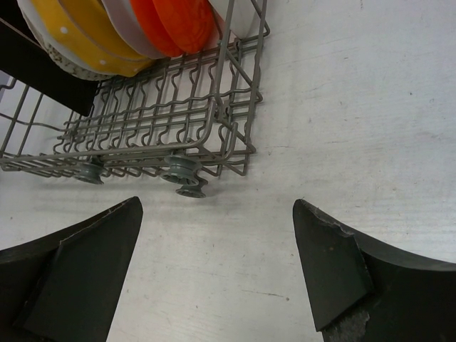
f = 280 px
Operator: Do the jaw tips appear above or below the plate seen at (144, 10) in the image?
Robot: below
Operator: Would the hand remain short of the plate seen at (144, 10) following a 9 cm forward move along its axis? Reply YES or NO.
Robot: YES
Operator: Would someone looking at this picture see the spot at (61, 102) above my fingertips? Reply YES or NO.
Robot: YES
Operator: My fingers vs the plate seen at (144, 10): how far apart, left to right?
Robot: 0.077 m left
